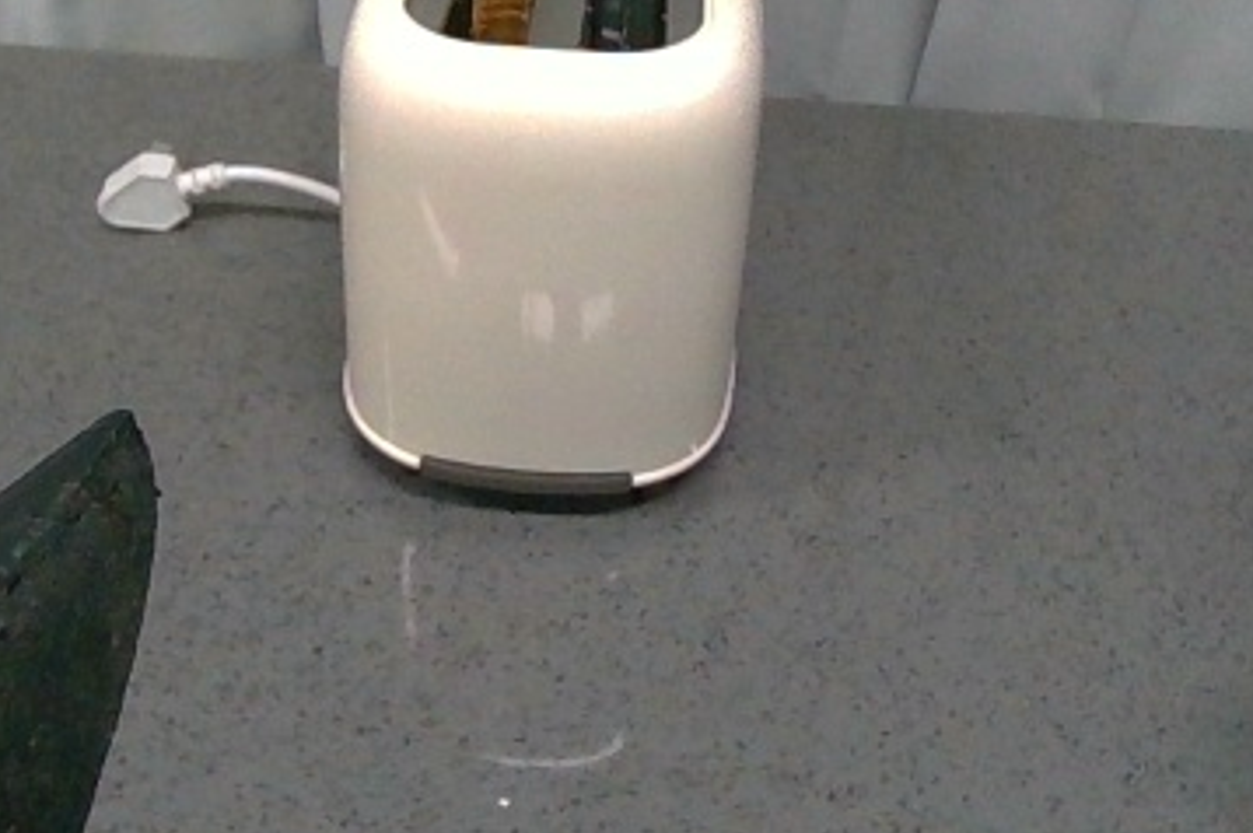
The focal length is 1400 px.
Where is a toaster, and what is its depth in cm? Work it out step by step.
Position in the image: (544, 183)
Edges: (341, 161), (754, 161)
Span in pixels = 754 - 341 = 413 px
Actual span ≈ 12.2 cm
Distance from the camera = focal length * actual span / span in pixels = 1400 * 12.2 / 413 = 41.4 cm
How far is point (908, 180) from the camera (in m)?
0.659
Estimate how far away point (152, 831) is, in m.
0.367
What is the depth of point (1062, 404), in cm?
52.8
